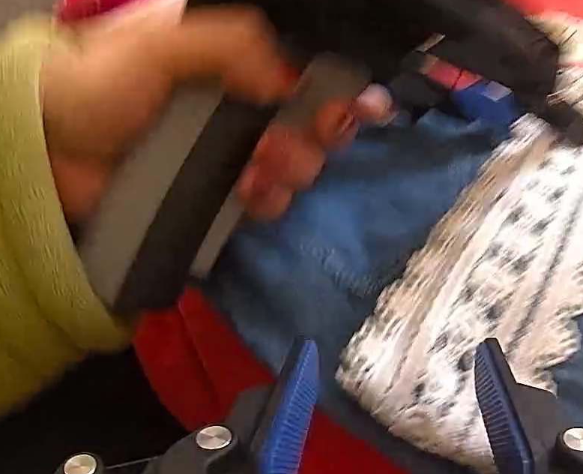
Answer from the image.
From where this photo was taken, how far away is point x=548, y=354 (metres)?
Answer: 0.123 m
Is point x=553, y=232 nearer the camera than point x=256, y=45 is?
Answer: no
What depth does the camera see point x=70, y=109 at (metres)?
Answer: 0.125 m
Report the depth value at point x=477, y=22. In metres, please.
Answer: 0.118 m
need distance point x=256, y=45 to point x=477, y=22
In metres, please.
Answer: 0.066 m
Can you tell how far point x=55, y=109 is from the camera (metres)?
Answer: 0.124 m
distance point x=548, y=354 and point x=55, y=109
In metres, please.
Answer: 0.170 m
